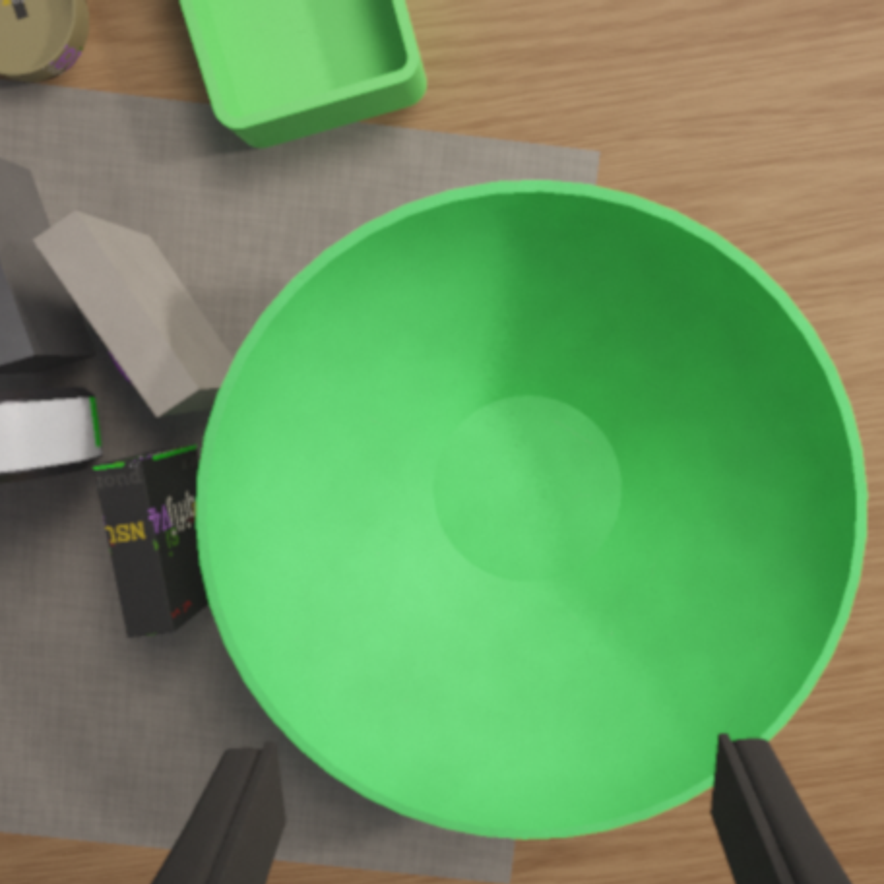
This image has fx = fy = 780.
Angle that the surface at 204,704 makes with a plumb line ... 90°
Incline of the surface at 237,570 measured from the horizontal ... 67°
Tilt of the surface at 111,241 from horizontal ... 90°
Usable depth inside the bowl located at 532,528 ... 0.09m
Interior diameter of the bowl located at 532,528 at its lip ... 0.24m
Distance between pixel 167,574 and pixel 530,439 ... 0.17m
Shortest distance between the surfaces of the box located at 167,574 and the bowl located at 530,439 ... 0.04m
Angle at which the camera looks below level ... 82°
